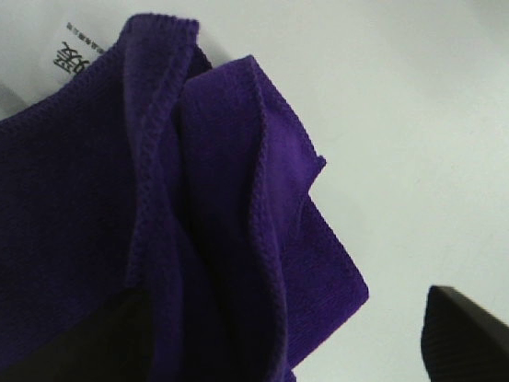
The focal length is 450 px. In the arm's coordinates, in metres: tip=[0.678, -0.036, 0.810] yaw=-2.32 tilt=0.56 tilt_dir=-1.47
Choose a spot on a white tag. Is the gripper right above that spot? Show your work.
White tag: pixel (67, 58)
Where the gripper would land: (209, 281)
Offset right in the picture ≈ -0.058 m
Offset up in the picture ≈ 0.087 m
Picture right, in the arm's axes = (cos(yaw), sin(yaw)) = (cos(-2.32), sin(-2.32)) = (-0.681, -0.732)
Picture up, in the arm's axes = (-sin(yaw), cos(yaw)) = (0.732, -0.681)
Move = offset right × picture right + offset up × picture up = -0.058 × (-0.681, -0.732) + 0.087 × (0.732, -0.681) = (0.103, -0.017) m
New position = tip + move = (0.678, -0.036) + (0.103, -0.017) = (0.781, -0.053) m
Length of the move = √(0.103² + (-0.017)²) = 0.104 m
Lined up (within 0.02 m)? 0.104 ≥ 0.02, so no
